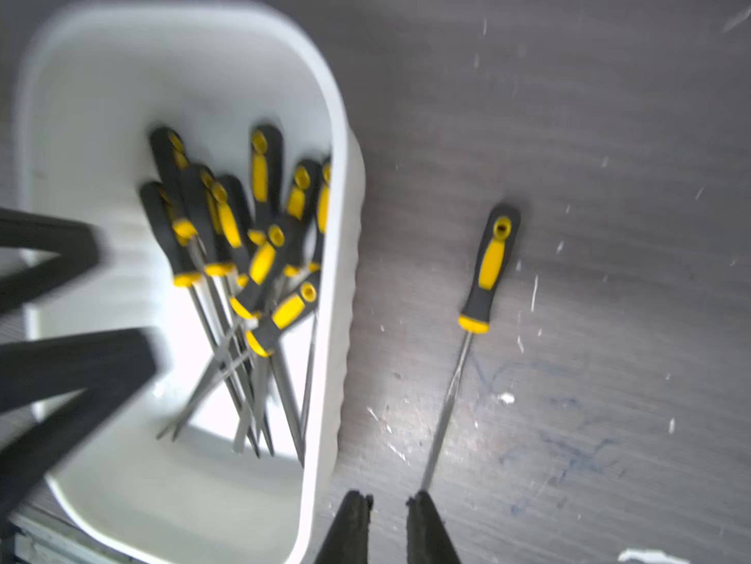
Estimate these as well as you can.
<question>What direction, left or right, puts the gripper in line with the shallow white plastic storage box at (208,69)?
A) right
B) left</question>
<answer>B</answer>
<question>Along the hand's up/down axis, how far is the shallow white plastic storage box at (208,69) from the gripper's pointing line?
A) up: 0.109 m
B) down: 0.109 m</question>
<answer>A</answer>
<question>Please report the distance between the lens and the shallow white plastic storage box at (208,69).
A) 0.381 m
B) 0.157 m
C) 0.245 m
D) 0.101 m</question>
<answer>B</answer>
